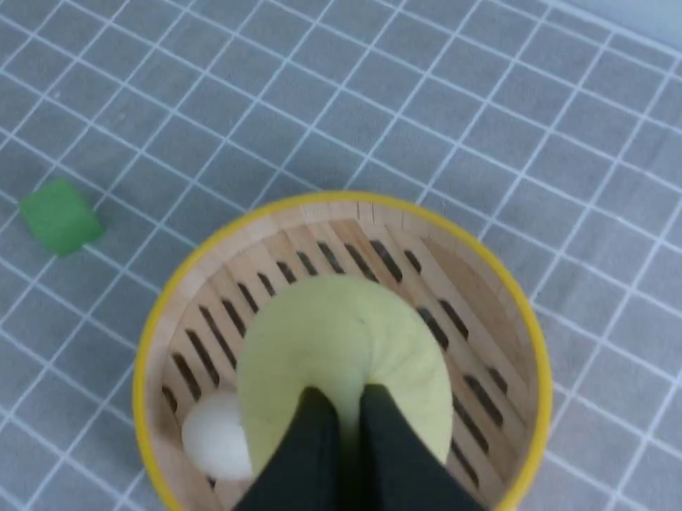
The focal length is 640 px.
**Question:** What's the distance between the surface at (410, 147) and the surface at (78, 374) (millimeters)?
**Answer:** Looks like 280 millimeters.

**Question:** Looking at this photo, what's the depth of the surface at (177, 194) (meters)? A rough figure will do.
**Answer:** Somewhere near 0.47 meters.

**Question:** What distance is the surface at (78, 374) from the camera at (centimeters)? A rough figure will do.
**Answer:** 43 centimeters from the camera.

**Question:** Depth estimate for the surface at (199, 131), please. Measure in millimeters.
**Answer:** That's 489 millimeters.

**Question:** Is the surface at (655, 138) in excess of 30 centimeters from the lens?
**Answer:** Yes

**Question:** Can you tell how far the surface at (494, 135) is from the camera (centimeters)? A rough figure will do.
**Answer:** Maybe 47 centimeters.

